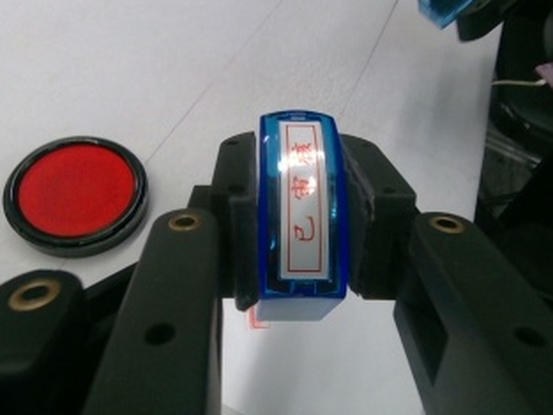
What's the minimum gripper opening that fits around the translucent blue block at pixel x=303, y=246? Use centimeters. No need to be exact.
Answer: 2
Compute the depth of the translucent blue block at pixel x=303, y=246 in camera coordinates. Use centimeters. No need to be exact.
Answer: 9
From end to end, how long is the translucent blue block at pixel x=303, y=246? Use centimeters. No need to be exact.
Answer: 6
